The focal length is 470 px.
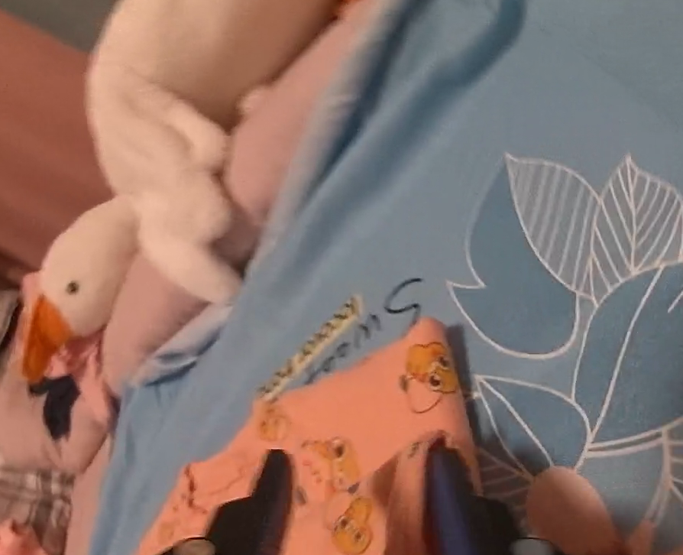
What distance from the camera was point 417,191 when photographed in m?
0.25

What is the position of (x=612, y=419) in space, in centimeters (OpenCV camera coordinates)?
(7.5, 3.7, 11.2)

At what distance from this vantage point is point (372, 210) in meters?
0.27

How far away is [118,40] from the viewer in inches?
14.72

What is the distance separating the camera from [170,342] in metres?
0.42

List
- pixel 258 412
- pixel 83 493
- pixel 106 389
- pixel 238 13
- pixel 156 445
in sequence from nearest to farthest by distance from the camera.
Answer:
pixel 258 412, pixel 238 13, pixel 156 445, pixel 106 389, pixel 83 493

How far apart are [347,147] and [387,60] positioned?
0.06 metres

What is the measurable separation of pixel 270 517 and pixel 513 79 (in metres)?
0.23

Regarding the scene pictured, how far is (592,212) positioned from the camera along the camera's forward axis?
15.2cm

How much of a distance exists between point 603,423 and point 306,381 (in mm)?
167

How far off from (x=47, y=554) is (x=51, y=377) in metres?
0.38

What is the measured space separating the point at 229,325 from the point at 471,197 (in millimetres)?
203

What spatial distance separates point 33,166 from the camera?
115.3cm

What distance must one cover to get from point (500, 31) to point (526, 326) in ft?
0.56

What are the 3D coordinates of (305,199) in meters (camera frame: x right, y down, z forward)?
(-0.024, -0.051, 0.307)

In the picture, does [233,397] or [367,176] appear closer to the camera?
[367,176]

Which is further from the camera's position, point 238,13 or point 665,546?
point 238,13

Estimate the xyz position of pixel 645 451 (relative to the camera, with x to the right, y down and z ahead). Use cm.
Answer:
(7.9, 4.3, 9.9)

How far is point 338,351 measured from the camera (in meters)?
0.24

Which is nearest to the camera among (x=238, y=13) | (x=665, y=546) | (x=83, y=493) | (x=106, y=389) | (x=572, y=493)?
(x=665, y=546)

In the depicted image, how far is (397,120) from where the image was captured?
26.1cm

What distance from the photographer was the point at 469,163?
22.2 centimetres
